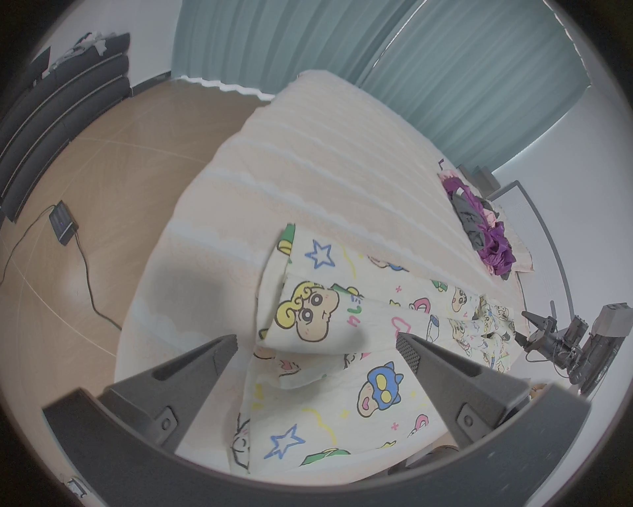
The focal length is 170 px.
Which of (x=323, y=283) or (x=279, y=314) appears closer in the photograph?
(x=279, y=314)

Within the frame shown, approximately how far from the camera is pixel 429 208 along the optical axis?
335 millimetres

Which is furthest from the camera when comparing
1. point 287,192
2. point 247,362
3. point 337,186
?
point 337,186

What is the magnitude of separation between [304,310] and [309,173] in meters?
0.171

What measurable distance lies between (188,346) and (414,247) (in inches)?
11.39

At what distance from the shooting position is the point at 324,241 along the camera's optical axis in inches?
5.83

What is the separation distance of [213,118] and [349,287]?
1241 mm

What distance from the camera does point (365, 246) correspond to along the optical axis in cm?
19.4

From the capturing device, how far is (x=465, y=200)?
41.4 cm

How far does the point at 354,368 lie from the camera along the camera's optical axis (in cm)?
11.4

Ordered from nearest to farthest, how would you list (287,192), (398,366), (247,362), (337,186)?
(247,362), (398,366), (287,192), (337,186)

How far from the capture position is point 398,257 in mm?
213

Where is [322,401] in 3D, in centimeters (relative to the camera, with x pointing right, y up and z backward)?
(0.5, -10.7, -9.9)

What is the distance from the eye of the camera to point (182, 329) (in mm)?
91

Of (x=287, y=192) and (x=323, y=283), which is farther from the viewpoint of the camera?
(x=287, y=192)

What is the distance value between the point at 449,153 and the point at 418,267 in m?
1.907

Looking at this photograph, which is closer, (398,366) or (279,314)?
(279,314)

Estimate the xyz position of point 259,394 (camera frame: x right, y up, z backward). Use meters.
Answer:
(-0.037, -0.093, -0.091)

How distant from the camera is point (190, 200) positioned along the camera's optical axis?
0.454 ft

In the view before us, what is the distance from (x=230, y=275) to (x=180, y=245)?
5.2 cm

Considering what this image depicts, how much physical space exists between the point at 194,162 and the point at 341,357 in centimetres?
89.0

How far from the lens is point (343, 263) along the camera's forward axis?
15.3 cm

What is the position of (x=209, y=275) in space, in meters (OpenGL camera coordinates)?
(-0.079, -0.016, -0.115)
